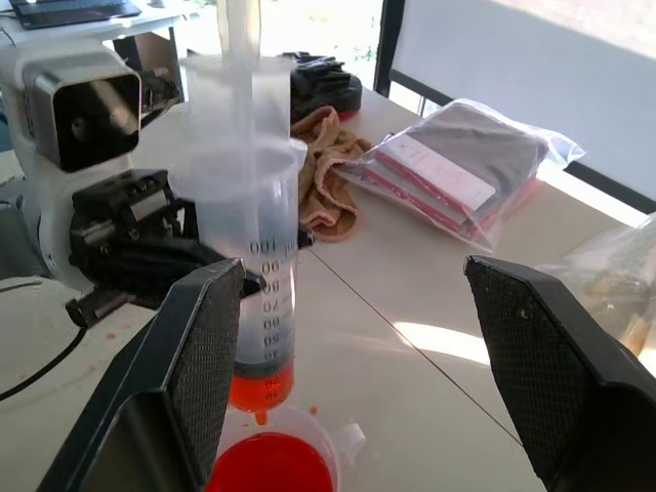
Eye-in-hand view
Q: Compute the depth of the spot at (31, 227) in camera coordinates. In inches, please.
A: It's roughly 8.2 inches from the lens.
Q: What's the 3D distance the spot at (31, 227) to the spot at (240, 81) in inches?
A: Around 6.1 inches.
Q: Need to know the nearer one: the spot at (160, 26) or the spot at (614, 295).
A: The spot at (614, 295), by the look of it.
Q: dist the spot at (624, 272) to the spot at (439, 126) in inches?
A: Approximately 12.6 inches.
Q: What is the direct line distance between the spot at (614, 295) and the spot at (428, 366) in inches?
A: Around 8.0 inches.
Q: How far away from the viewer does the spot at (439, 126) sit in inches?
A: Somewhere near 24.2 inches.
